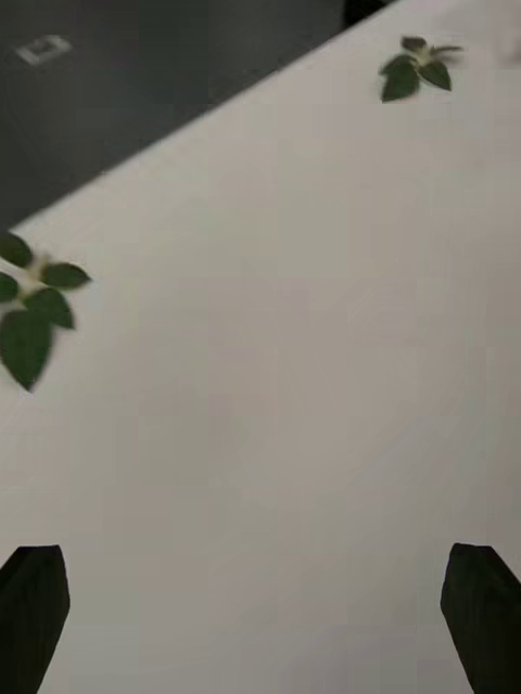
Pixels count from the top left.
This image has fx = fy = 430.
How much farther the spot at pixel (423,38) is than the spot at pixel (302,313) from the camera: 22.6 cm.
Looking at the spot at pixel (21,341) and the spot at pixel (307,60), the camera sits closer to the spot at pixel (21,341).
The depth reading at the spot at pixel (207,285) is 40.7 cm.
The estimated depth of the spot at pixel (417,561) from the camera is 29.3 cm.
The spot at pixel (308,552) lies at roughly 29.6 cm from the camera.
